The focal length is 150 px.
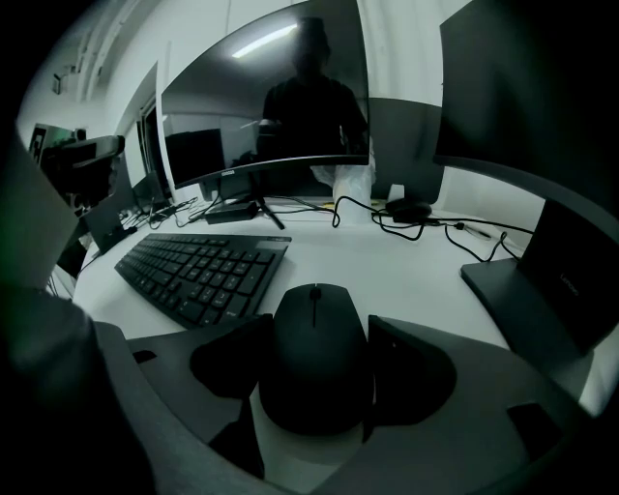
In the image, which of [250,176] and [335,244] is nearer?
[335,244]

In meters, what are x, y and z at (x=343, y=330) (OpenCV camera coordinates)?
(0.020, 0.059, 0.094)

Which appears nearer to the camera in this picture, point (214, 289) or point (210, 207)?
point (214, 289)

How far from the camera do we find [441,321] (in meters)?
0.097

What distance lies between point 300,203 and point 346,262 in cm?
24.8

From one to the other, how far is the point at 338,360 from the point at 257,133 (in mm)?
352

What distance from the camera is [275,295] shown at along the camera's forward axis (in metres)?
0.142

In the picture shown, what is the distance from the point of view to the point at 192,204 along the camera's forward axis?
1.809ft

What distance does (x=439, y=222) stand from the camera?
0.808 feet

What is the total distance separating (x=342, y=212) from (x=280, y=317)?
209 millimetres

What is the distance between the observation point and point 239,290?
0.388 ft

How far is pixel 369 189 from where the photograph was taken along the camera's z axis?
0.807 feet

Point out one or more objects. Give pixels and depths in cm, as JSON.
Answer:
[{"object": "black mouse", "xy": [315, 357], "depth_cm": 7.7}, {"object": "black keyboard", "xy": [197, 272], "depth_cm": 13.8}, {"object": "white desk", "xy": [387, 261], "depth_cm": 17.2}]

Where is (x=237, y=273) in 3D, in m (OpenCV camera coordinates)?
(-0.078, 0.027, 0.135)

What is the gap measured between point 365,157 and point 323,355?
26.1 centimetres

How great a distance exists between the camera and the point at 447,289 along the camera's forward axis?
0.123 meters

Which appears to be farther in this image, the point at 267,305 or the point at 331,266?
the point at 331,266

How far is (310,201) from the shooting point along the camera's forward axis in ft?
1.249
